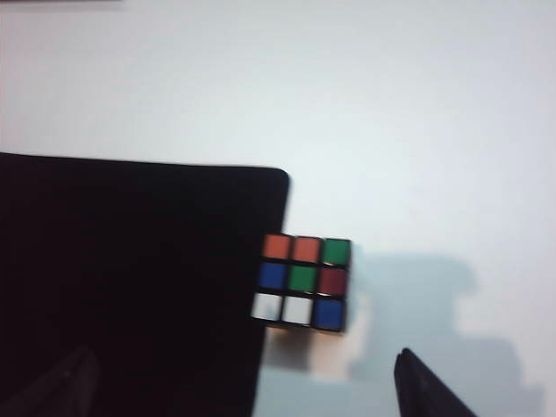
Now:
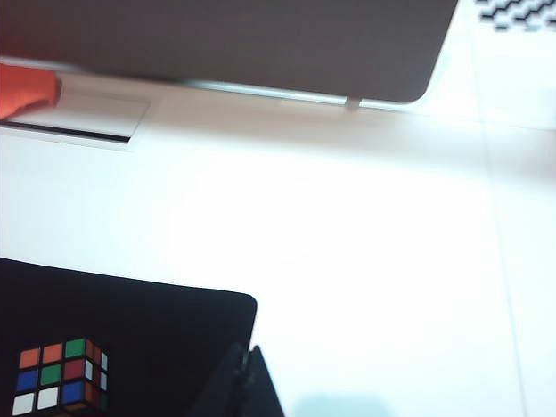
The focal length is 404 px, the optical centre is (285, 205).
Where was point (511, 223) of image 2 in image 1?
out of view
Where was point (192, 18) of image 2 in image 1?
out of view
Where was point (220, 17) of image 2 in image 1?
out of view
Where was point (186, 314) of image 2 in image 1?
[207, 199]
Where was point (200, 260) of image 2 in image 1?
[217, 132]
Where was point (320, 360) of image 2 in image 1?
[380, 243]
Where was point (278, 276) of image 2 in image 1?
[319, 142]
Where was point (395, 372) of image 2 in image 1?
[486, 253]
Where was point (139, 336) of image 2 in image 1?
[154, 228]
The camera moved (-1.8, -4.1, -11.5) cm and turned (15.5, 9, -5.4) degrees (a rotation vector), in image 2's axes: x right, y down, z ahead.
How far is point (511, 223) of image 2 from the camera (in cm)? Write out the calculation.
In image 1: out of view, so can't triangulate
Estimated depth ≈ 51.9 cm
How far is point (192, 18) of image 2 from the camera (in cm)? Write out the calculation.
In image 1: out of view, so can't triangulate
Estimated depth ≈ 55.2 cm
